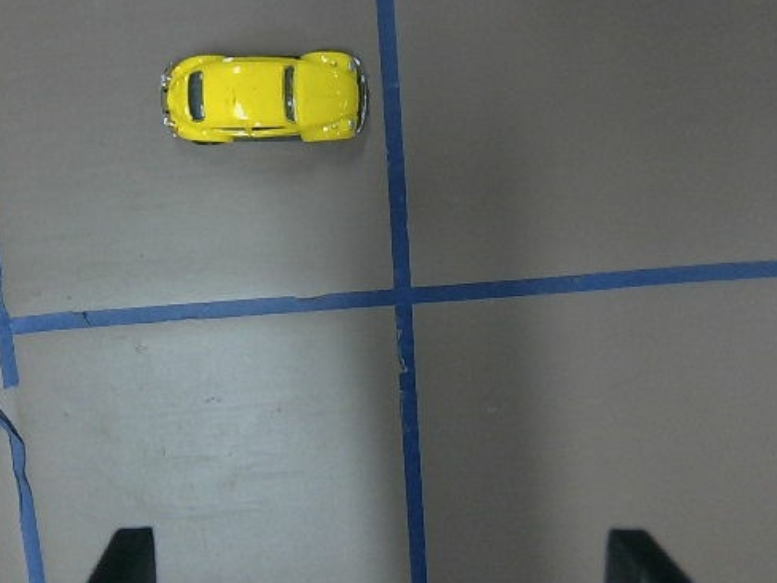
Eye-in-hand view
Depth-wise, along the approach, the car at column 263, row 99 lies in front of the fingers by 25 centimetres.
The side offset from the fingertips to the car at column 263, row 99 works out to 4 centimetres left.
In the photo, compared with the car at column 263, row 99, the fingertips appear lower.
